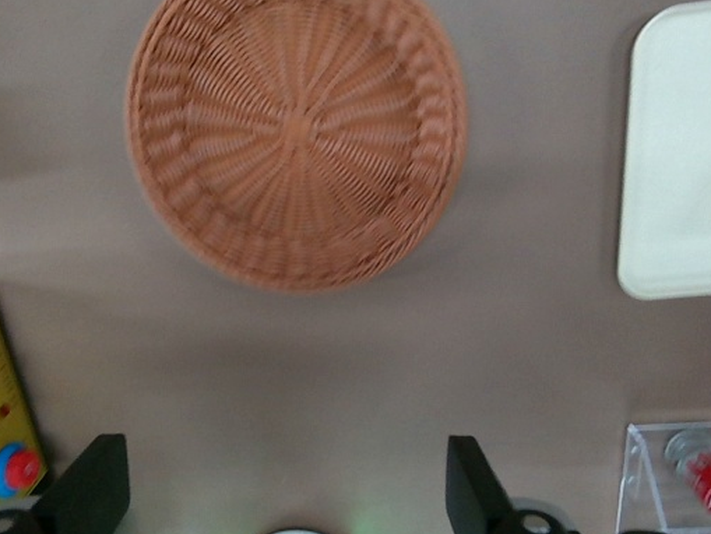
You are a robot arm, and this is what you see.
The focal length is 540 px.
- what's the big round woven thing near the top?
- it's a wicker basket.
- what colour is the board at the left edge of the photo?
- it's yellow.
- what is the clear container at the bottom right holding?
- there's a clear object with a red label in it, like a small bottle.
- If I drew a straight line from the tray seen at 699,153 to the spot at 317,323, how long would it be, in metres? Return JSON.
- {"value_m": 0.400}
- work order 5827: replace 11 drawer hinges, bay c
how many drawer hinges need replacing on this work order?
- it calls for 11 drawer hinges.
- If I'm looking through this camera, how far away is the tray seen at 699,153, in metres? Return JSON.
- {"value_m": 0.509}
